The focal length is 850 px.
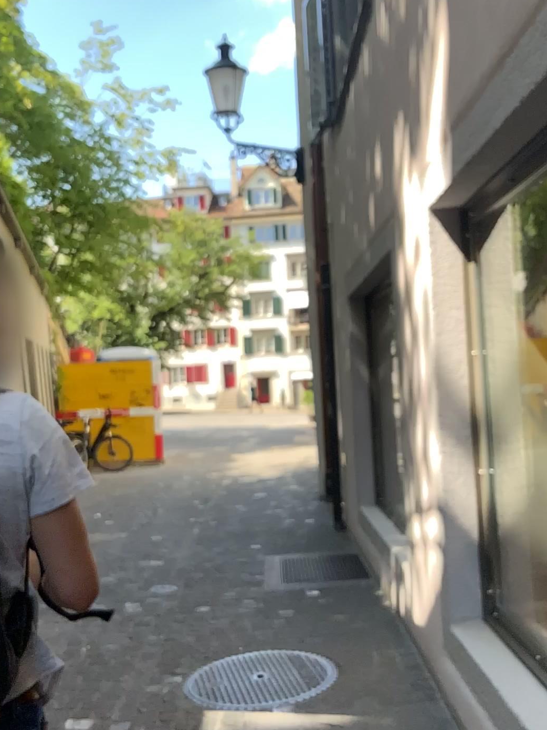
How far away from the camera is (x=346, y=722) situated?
11.1 feet

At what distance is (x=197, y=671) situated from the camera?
4.11m

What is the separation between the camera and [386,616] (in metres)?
4.91

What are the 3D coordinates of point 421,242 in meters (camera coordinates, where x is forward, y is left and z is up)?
(3.61, -0.63, 0.52)

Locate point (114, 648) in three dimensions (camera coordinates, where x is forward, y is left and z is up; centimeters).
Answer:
(464, 87, -155)

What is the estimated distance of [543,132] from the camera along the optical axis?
7.68ft

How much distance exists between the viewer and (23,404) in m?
1.42

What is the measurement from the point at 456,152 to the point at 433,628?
2.18 meters

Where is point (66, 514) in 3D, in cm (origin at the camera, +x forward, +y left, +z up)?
(140, 34, -25)

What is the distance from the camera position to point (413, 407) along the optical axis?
12.7ft

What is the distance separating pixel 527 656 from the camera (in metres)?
2.82

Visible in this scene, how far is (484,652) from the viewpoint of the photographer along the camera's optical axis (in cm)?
301

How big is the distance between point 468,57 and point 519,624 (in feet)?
6.42

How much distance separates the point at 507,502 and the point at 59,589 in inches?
88.8

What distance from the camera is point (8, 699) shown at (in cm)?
131
